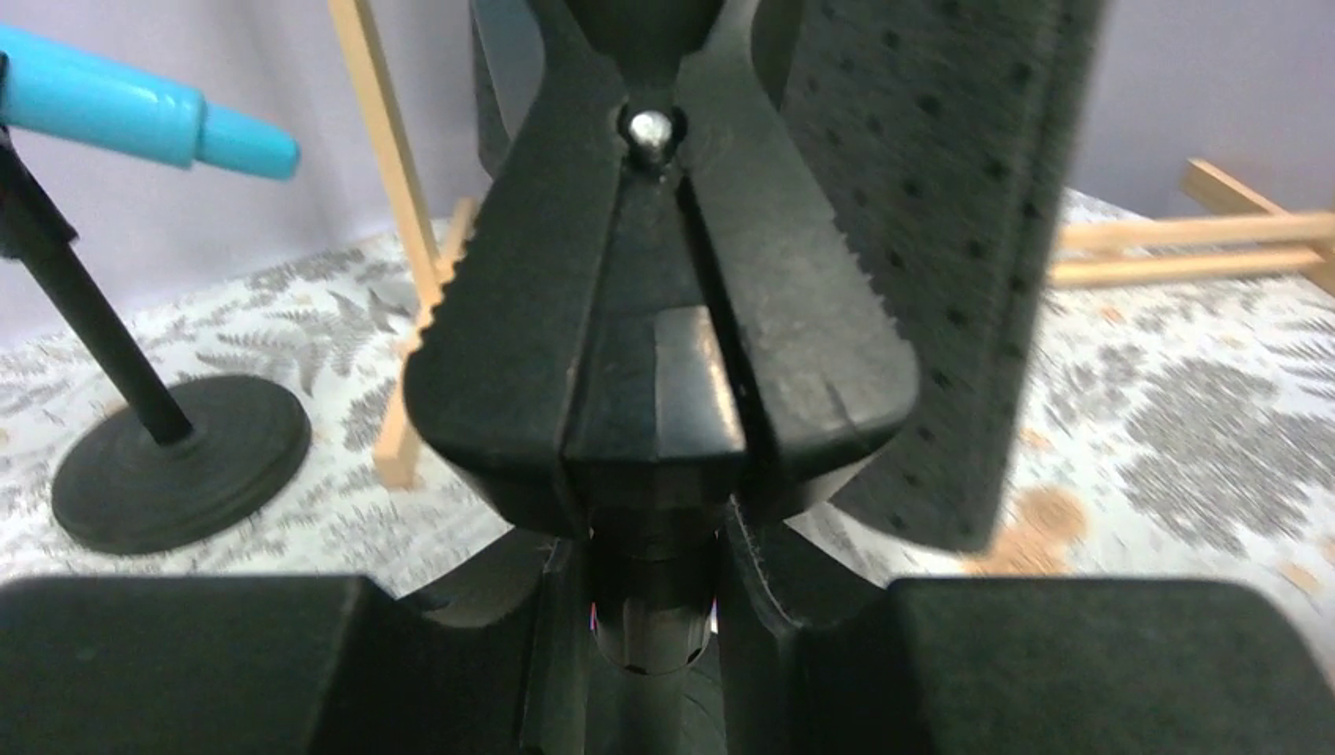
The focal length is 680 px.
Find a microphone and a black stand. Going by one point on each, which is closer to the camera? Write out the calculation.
Microphone: pixel (76, 98), depth: about 23.1 cm
Black stand: pixel (188, 460), depth: about 32.2 cm
Depths: 23.1 < 32.2
Closer to the camera: microphone
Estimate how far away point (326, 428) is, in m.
0.364
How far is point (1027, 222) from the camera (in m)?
0.168
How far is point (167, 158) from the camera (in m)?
0.255
